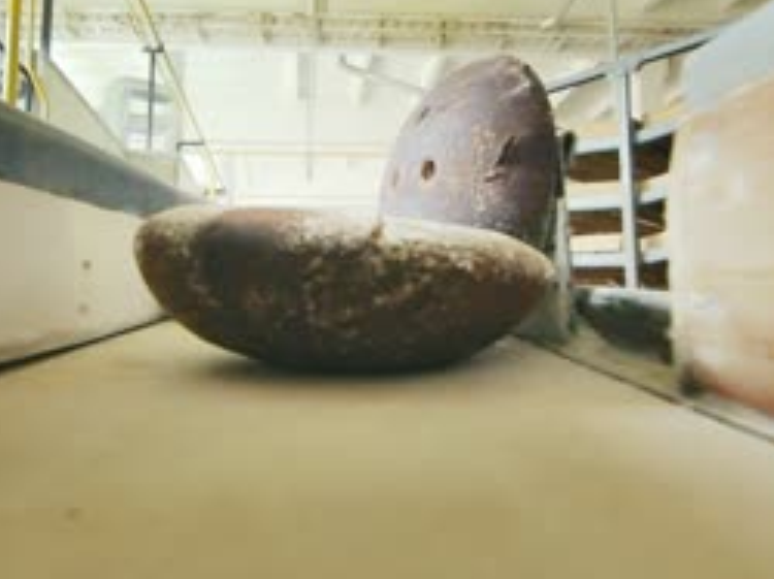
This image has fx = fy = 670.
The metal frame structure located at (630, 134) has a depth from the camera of 2.40 metres.
